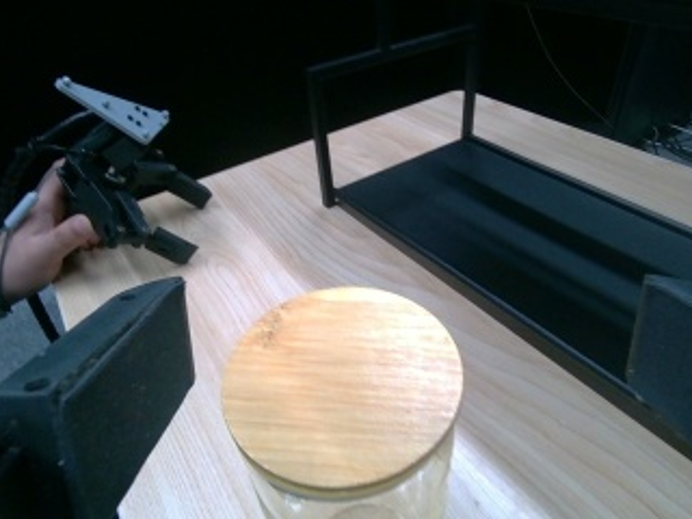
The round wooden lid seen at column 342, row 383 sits 12.9 cm from the camera.
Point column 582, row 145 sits 54.7 cm from the camera.
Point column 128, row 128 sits 38.0 cm from the camera.
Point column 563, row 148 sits 54.8 cm from the camera.
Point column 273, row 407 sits 12.5 cm from the camera.
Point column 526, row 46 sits 160.9 cm from the camera.
